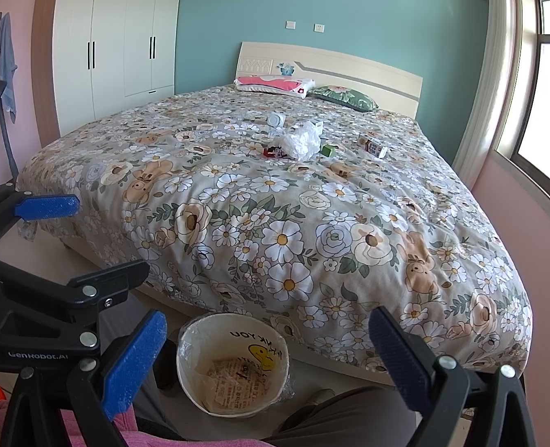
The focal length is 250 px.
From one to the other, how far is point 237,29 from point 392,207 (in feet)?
8.48

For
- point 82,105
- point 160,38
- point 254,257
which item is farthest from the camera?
point 160,38

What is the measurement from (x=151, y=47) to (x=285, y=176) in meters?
2.63

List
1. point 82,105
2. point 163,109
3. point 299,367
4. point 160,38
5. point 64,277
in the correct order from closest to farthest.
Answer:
point 299,367 → point 64,277 → point 163,109 → point 82,105 → point 160,38

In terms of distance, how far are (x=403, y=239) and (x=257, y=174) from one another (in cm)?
34.7

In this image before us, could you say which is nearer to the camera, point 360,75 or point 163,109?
point 163,109

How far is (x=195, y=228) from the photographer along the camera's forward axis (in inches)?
18.08

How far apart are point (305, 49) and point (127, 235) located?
231.5cm

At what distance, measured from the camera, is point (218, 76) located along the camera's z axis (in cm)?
239.6

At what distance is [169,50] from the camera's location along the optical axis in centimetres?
223.2

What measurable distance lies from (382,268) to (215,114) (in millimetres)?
1059

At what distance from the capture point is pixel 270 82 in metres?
1.87

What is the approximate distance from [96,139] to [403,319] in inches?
44.30

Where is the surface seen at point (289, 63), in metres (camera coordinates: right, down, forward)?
(0.145, -1.546, 2.066)

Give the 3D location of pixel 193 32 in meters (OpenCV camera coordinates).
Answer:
(-0.895, -2.220, 2.153)

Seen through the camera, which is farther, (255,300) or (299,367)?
(299,367)

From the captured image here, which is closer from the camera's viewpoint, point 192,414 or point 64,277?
point 192,414

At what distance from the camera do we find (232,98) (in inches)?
63.11

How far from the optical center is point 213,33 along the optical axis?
212.0 cm

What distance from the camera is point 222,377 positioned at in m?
0.66

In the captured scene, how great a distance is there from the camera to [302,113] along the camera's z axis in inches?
52.46

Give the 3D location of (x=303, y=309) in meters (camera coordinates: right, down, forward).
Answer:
(0.051, 0.152, 0.427)

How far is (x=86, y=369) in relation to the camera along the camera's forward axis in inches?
2.30
